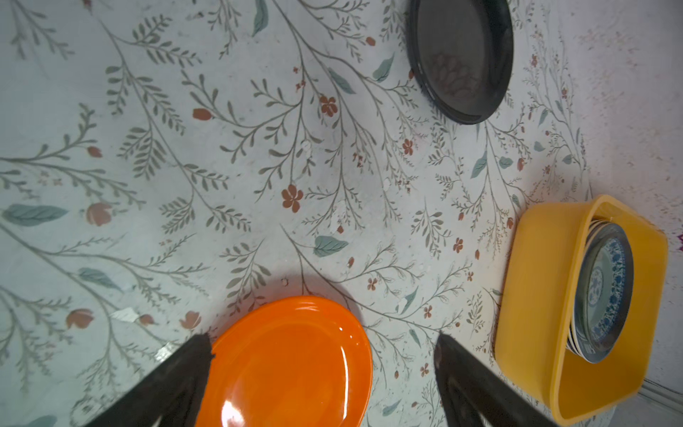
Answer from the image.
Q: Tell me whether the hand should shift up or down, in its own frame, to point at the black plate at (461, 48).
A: up
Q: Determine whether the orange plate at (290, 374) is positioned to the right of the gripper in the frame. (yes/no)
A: No.
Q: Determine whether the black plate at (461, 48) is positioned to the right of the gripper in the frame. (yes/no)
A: Yes.
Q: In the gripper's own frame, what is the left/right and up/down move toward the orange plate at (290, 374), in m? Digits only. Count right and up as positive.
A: (-0.023, -0.107)
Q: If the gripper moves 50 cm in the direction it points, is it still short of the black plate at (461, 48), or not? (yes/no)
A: No.
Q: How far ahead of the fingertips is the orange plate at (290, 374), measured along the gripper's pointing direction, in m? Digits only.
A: 0.055
